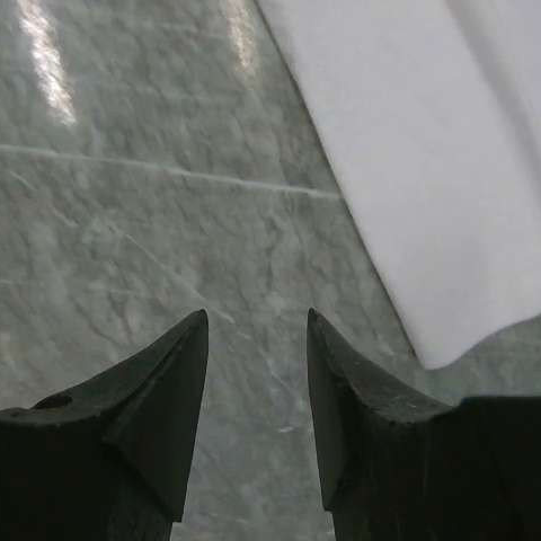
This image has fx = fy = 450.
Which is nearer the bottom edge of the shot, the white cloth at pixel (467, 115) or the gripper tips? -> the gripper tips
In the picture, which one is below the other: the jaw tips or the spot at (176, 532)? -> the spot at (176, 532)
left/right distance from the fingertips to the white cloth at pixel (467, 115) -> 0.118 meters to the right
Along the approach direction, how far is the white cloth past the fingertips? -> 0.151 meters
